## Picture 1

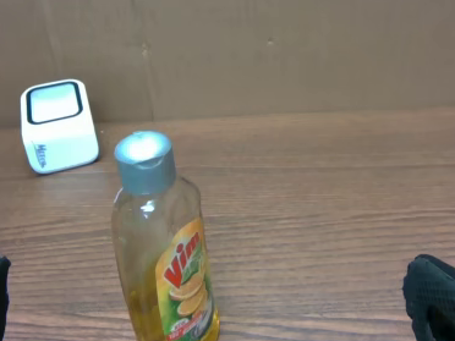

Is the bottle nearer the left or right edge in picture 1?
Left.
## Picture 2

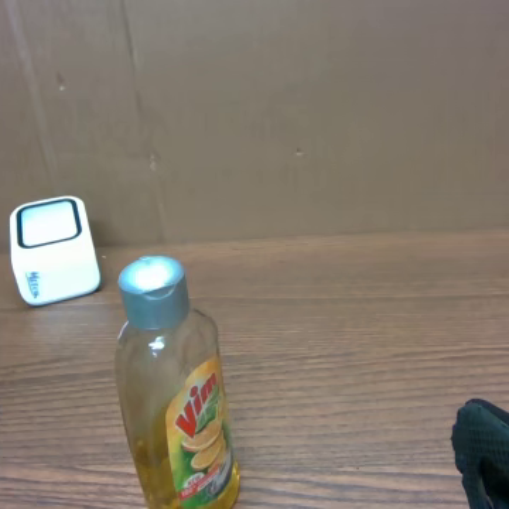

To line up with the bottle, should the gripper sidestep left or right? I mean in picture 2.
Left.
